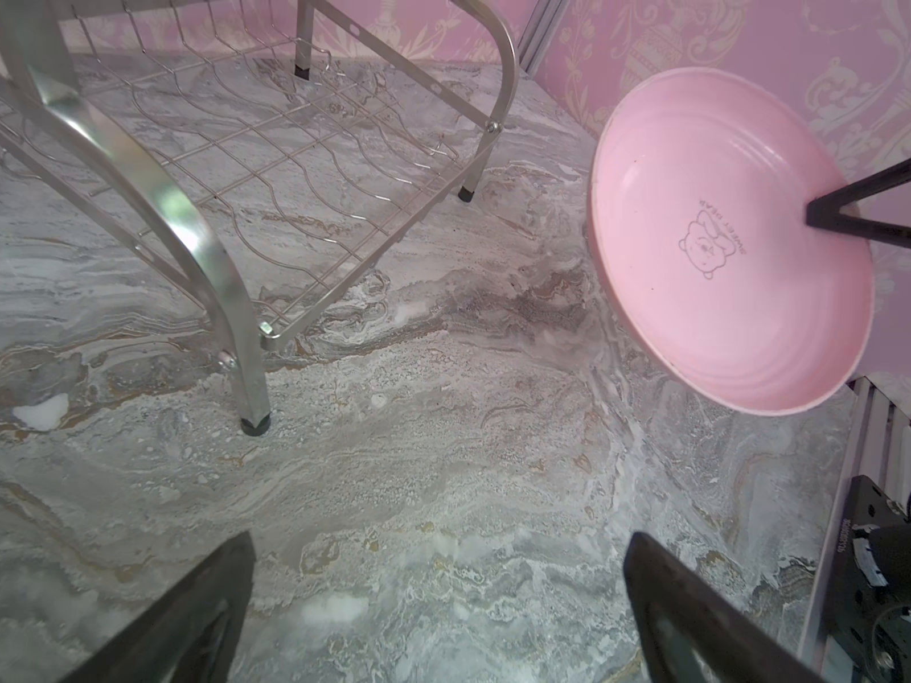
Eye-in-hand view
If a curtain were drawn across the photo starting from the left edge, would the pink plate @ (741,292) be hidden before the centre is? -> no
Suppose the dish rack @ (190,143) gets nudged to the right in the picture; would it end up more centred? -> yes
